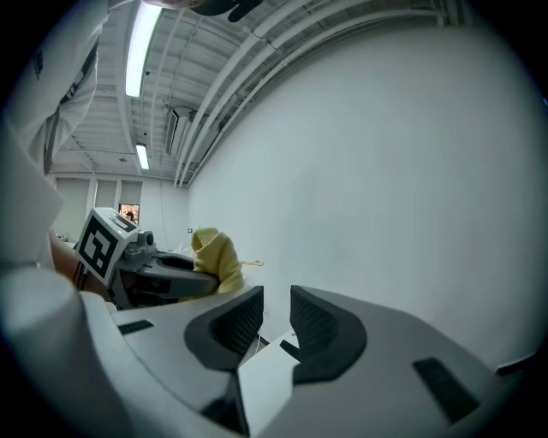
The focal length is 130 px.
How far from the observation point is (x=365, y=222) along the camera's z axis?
0.530 m

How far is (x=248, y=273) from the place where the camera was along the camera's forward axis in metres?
1.155

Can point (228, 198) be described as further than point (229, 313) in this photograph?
Yes

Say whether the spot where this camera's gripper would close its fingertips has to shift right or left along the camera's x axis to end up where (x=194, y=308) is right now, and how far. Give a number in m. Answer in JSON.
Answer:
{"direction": "left", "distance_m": 0.039}

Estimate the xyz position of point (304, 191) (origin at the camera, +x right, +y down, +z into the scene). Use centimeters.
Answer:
(18.2, -18.1, 77.4)

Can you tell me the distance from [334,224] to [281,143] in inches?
28.97

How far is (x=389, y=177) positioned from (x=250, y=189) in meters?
1.046

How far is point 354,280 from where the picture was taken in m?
0.547

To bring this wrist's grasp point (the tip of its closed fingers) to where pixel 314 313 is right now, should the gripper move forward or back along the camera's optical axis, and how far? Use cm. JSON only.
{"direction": "back", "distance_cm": 3.5}

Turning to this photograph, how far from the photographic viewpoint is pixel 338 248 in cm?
61.7

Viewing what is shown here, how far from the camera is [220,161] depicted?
180.1 cm

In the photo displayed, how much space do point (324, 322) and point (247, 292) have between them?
2.39 inches

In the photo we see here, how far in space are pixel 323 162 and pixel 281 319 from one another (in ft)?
3.730

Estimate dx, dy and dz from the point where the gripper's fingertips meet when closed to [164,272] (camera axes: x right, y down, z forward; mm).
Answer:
(-124, 9, 13)

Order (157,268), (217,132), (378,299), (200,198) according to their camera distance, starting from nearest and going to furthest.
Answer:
(157,268), (378,299), (217,132), (200,198)

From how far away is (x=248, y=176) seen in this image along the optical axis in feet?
3.984

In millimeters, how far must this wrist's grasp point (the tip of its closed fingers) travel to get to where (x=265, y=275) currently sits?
973

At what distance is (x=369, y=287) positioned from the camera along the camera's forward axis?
0.489 metres

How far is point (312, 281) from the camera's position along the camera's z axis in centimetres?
70.7

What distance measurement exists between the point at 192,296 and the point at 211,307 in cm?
10.5

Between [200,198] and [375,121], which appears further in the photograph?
[200,198]

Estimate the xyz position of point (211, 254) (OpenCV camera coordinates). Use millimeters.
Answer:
(-83, 44, 155)

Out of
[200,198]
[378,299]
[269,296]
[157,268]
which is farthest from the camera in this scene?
[200,198]

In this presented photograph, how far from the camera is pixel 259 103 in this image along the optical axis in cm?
117.1

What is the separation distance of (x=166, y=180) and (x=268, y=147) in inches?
176.68

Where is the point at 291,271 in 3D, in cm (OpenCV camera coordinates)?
(11.0, 34.0, 82.0)

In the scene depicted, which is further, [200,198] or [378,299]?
[200,198]
